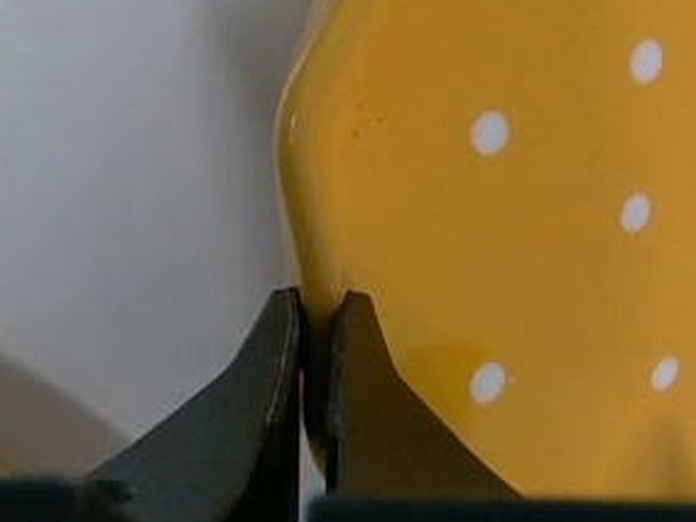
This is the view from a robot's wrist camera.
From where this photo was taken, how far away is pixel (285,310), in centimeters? Seen from the camera, pixel (285,310) lies at a depth of 13 cm.
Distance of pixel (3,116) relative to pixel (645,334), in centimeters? distance from pixel (645,334) to pixel (3,116) is roughly 15 cm
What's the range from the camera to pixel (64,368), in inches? Pixel (64,368) appears at a camera distance of 9 in.
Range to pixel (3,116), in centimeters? Pixel (3,116) appears at a camera distance of 19 cm.
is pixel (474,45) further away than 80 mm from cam yes
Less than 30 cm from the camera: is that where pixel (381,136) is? yes
